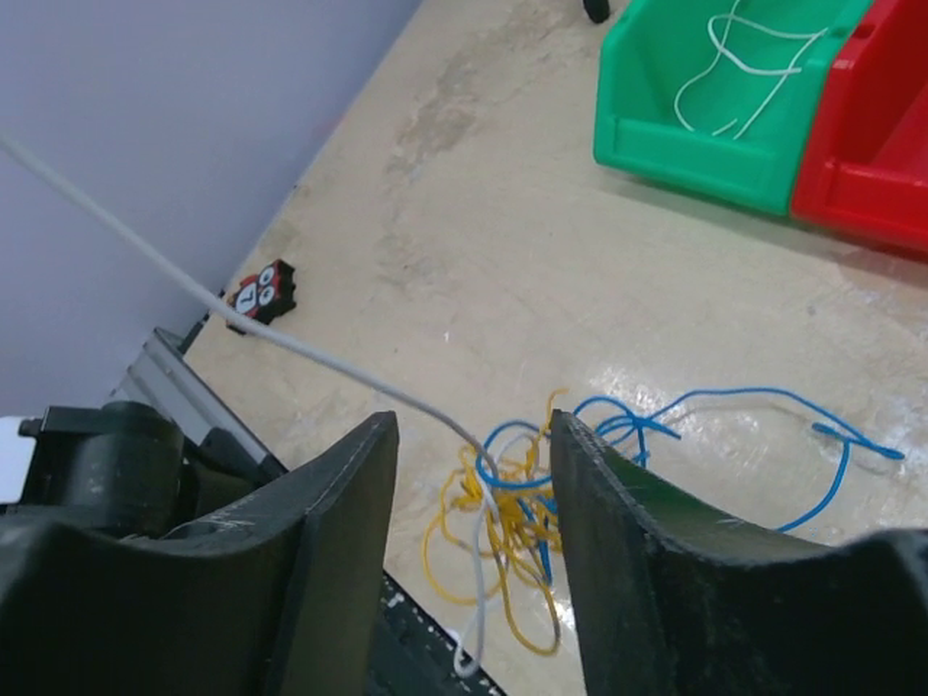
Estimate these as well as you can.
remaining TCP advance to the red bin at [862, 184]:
0.13 m
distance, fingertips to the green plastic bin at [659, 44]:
0.29 m
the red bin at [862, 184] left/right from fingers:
Right 0.17 m
